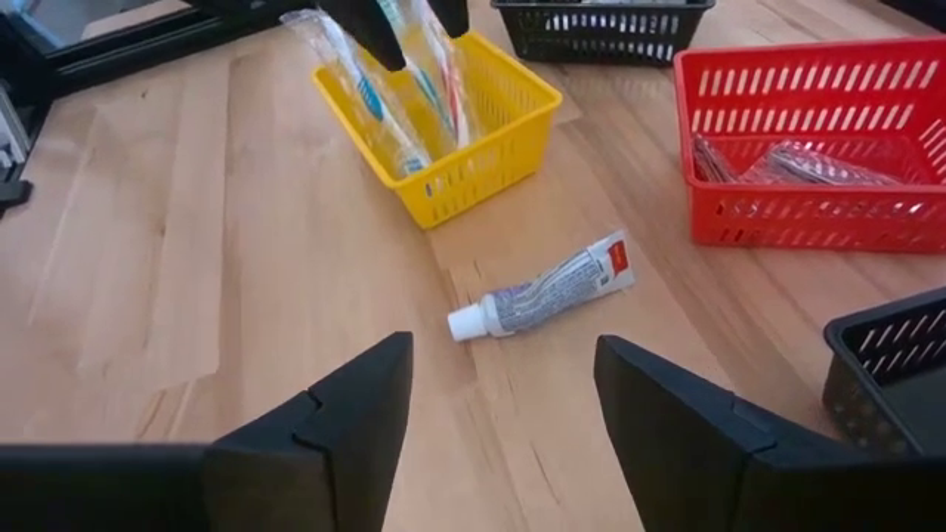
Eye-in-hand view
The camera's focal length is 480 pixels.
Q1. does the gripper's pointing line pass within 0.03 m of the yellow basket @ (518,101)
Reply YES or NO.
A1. NO

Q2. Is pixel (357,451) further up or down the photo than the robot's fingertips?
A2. down

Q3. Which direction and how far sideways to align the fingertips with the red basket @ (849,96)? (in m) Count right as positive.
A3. 0.208

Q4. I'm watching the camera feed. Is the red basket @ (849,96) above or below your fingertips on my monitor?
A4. above

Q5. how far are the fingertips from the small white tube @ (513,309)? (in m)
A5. 0.135

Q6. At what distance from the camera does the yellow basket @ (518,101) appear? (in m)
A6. 0.314

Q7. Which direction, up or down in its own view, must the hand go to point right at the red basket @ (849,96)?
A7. up

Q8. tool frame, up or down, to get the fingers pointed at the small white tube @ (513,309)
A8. down

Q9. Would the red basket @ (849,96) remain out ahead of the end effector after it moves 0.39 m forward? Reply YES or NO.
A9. NO

